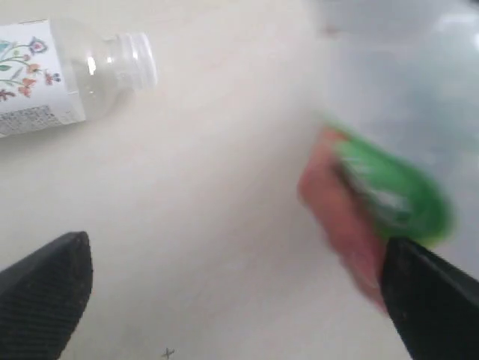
How far past the fingertips, in the pointing direction, is the bottle seen at [63, 75]? Use cm. Roughly is fine. Leave out the unit.
Answer:
12
Need the left-right offset of the bottle seen at [63, 75] wrt the fingertips. Use cm. Roughly is fine.
Answer:
left by 10
